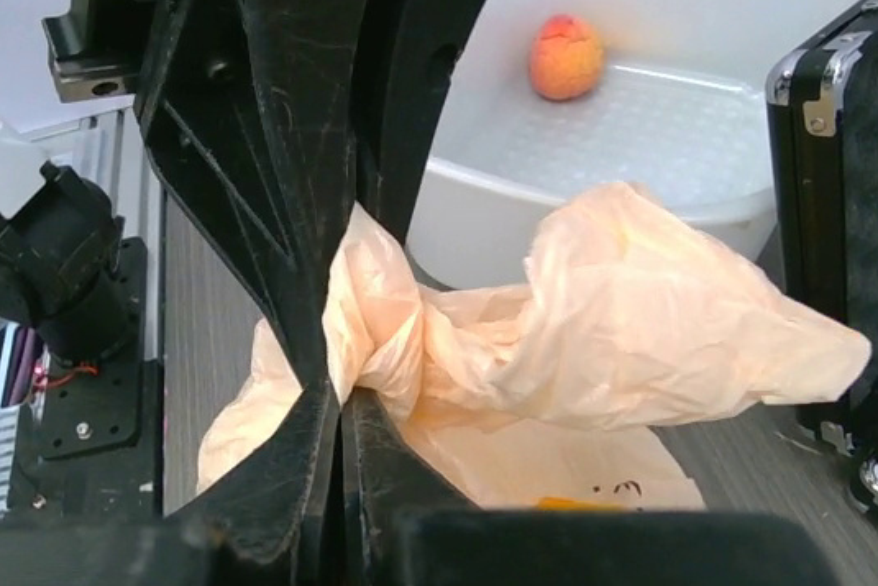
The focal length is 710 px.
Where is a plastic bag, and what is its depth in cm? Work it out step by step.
Location: (645, 337)
Edges: (329, 346), (868, 346)
Apparent size = 868 − 329 = 539 px
Physical size ≈ 8.6 cm
Distance = focal length × physical size ÷ apparent size = 710 × 8.6 ÷ 539 = 11.3 cm
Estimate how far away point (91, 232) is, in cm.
44.7
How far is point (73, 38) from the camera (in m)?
0.154
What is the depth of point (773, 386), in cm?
10.7
